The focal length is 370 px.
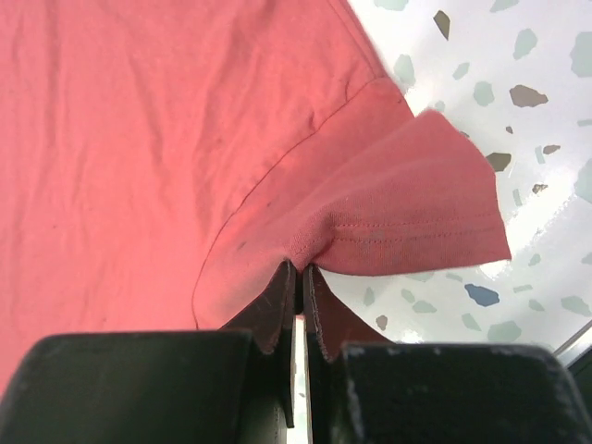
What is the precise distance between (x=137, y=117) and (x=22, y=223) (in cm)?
20.3

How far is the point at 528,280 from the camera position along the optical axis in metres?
0.226

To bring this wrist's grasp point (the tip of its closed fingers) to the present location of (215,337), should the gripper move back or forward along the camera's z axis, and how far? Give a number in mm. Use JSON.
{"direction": "back", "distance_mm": 116}

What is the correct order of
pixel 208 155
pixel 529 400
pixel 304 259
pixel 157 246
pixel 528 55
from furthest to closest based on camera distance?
1. pixel 157 246
2. pixel 208 155
3. pixel 528 55
4. pixel 304 259
5. pixel 529 400

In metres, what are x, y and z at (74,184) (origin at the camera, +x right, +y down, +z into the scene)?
(-0.229, -0.043, 0.361)

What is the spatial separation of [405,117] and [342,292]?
13.1cm

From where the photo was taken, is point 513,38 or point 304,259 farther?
point 513,38

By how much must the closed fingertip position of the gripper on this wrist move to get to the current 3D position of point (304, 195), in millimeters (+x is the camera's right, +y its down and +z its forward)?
(2, -42, 126)

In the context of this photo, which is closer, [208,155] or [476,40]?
[476,40]

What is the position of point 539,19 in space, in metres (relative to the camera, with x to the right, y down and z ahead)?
(0.136, -0.120, 0.207)

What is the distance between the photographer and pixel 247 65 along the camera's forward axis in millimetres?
277

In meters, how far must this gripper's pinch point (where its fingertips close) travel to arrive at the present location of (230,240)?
0.169

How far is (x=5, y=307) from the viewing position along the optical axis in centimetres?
42.6

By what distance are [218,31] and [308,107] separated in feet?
0.321

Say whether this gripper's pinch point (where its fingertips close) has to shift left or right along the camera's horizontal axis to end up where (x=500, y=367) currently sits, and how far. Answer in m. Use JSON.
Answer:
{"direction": "right", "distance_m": 0.019}

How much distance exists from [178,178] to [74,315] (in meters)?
0.215

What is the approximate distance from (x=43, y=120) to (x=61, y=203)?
85mm

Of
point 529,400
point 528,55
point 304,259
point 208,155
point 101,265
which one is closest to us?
point 529,400

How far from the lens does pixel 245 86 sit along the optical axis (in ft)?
0.917

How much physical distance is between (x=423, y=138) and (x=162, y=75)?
0.729ft

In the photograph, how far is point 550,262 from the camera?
0.221 metres

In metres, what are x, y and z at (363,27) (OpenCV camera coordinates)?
(0.040, -0.135, 0.243)

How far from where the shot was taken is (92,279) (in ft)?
1.238

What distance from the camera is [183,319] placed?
0.343 metres

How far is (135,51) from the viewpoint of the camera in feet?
1.025

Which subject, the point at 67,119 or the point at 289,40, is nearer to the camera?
the point at 289,40

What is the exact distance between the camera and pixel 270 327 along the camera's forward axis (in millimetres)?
81
